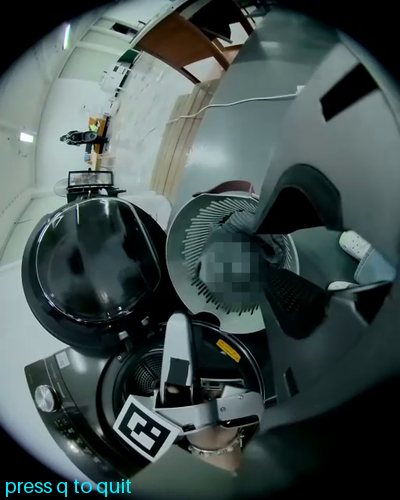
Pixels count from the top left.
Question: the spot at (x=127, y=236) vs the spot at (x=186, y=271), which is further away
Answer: The spot at (x=186, y=271).

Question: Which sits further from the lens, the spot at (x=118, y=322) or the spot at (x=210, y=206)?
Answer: the spot at (x=210, y=206)

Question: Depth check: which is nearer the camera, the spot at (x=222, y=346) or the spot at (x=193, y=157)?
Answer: That's the spot at (x=222, y=346).

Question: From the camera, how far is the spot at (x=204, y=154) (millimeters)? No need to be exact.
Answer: Close to 498 millimetres.

